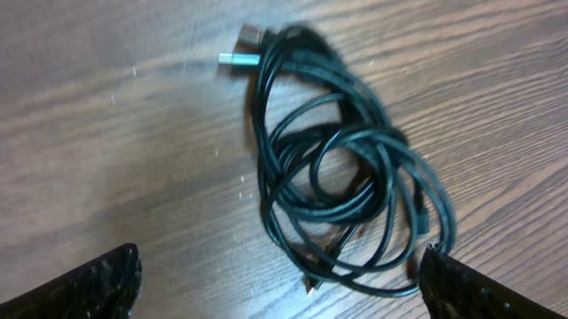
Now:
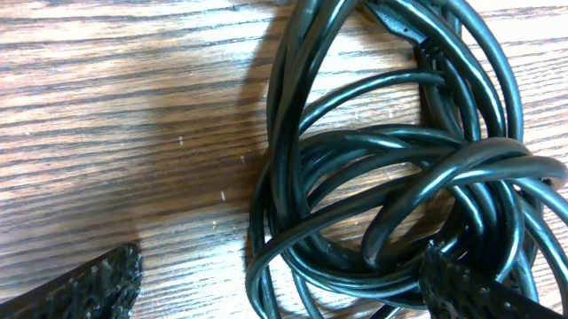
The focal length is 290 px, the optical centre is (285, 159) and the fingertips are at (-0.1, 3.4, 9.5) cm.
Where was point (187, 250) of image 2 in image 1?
[226, 212]
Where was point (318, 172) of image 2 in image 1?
[289, 156]
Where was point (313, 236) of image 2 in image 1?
[290, 187]
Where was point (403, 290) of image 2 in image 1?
[351, 212]
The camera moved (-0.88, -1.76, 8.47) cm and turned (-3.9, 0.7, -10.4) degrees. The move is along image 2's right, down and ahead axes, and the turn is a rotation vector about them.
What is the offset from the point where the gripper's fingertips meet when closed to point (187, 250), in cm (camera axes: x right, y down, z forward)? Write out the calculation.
In image 1: (226, 212)
Lens distortion: small
With the camera's turn undone = (226, 212) rotated by (3.9, -0.7, 10.4) degrees = (216, 180)
Parallax in y = 180 − 250 = -70 px
Pixels from centre = 180 − 159 = 21 px
Depth = (focal length × move down − pixels from centre × move ahead) ÷ parallax = (290 × (-1.76) − 21 × 8.47) ÷ (-70) = (-510.4 − 177.87) ÷ (-70) = -688.27 ÷ (-70) = 9.8 cm
Right of the camera = (x − centre x) × depth ÷ focal length = (187 − 285) × 9.8 ÷ 290 = -3.3 cm
Down from the camera = (y − centre y) × depth ÷ focal length = (250 − 159) × 9.8 ÷ 290 = 3.1 cm
From the fingertips = (right, down, depth) − fingertips = (-3.3, 3.1, 9.8) − (-0.1, 3.4, 9.5) = (-3.2, -0.3, 0.3) cm
If I closed now, would that point be between the fingertips? maybe
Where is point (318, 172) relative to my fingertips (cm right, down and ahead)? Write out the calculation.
In image 1: (289, 156)
Lens distortion: small
With the camera's turn undone = (289, 156) rotated by (3.9, -0.7, 10.4) degrees = (288, 137)
Parallax in y = 137 − 172 = -35 px
Pixels from centre = 137 − 159 = -22 px
Depth = (focal length × move down − pixels from centre × move ahead) ÷ parallax = (290 × (-1.76) − (-22) × 8.47) ÷ (-35) = (-510.4 − (-186.34)) ÷ (-35) = -324.06 ÷ (-35) = 9.3 cm
Right of the camera = (x − centre x) × depth ÷ focal length = (318 − 285) × 9.3 ÷ 290 = 1.1 cm
Down from the camera = (y − centre y) × depth ÷ focal length = (172 − 159) × 9.3 ÷ 290 = 0.4 cm
From the fingertips = (right, down, depth) − fingertips = (1.1, 0.4, 9.3) − (-0.1, 3.4, 9.5) = (1.2, -3.0, -0.2) cm
If I closed now, would that point be between the fingertips? no
